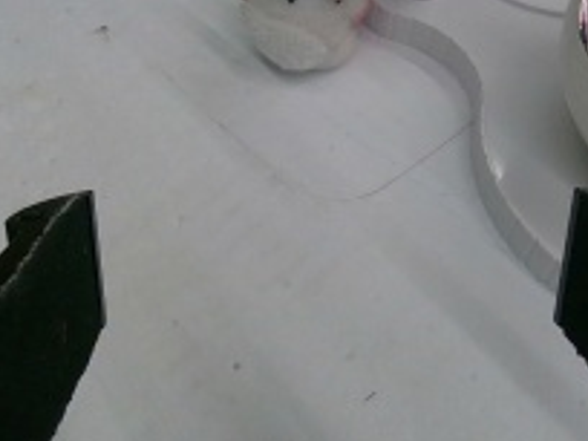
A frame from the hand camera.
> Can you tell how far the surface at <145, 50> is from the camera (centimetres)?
30.1 cm
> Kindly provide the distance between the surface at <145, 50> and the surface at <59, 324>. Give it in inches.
9.4 in
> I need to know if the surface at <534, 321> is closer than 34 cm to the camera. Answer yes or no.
Yes
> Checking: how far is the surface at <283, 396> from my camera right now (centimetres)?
20.4 cm
